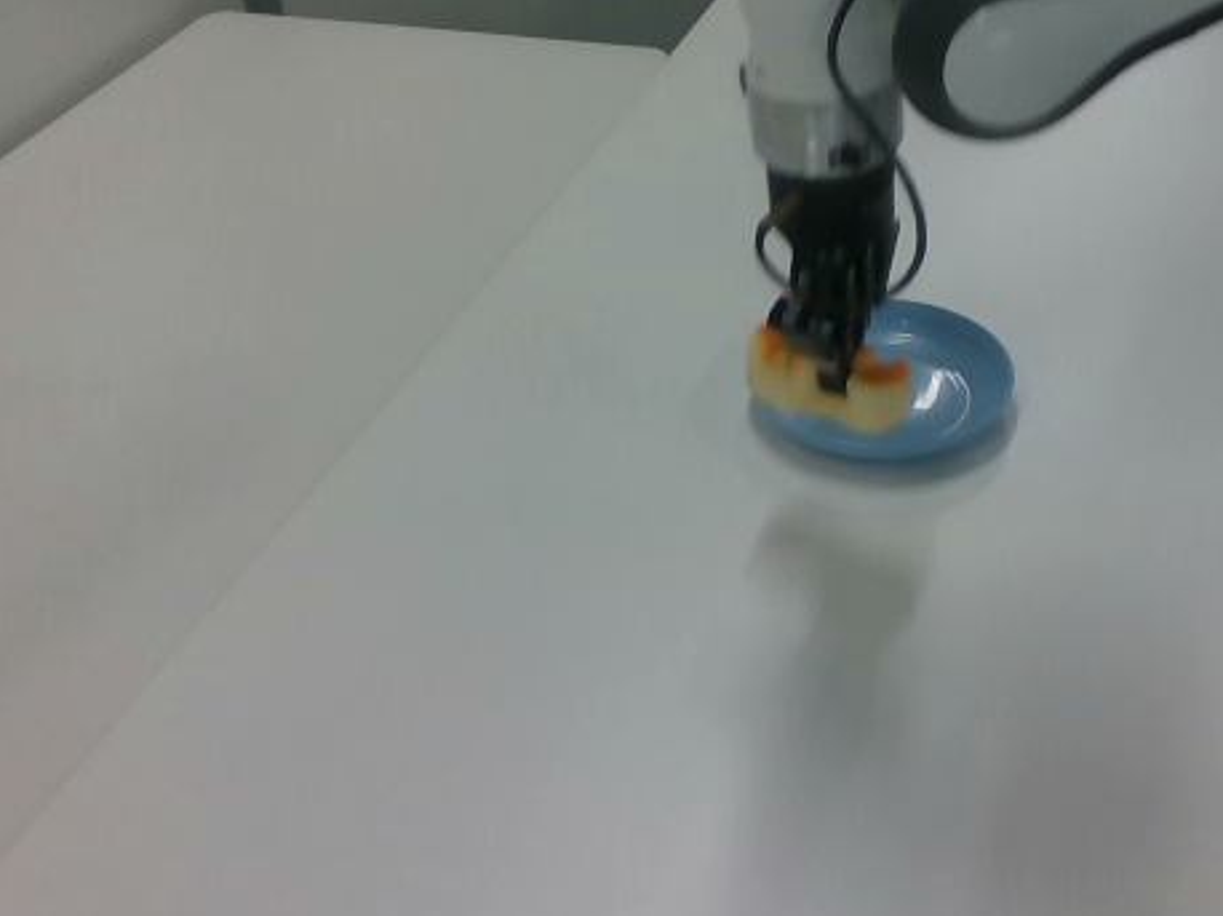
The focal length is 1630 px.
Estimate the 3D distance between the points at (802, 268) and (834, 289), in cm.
2.8
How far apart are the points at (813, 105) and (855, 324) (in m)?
0.193
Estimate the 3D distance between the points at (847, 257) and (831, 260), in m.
0.021
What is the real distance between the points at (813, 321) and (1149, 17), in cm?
27.8
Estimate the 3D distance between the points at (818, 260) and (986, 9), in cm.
23.1
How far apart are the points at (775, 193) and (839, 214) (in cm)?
4.1
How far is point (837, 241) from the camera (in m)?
0.947
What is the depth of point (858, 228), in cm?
94.4
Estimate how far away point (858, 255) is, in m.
0.997
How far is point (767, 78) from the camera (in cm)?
89.1
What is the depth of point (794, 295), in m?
0.967
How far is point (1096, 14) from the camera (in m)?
0.759
